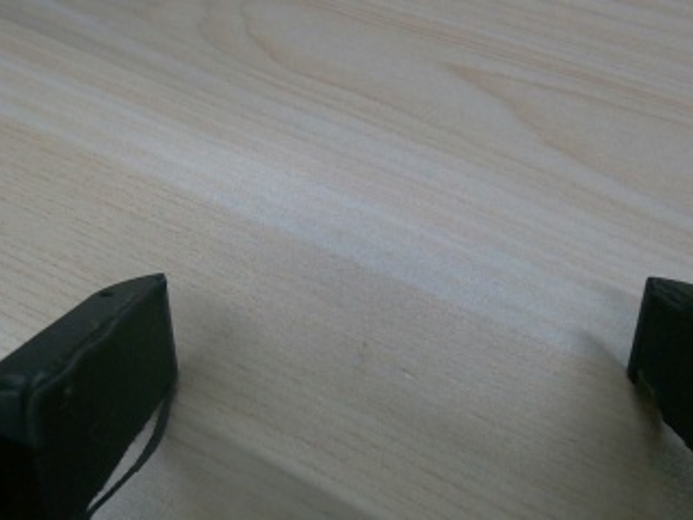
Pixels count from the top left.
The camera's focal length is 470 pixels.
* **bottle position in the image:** bottle not found
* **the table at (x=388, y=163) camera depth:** 122 millimeters
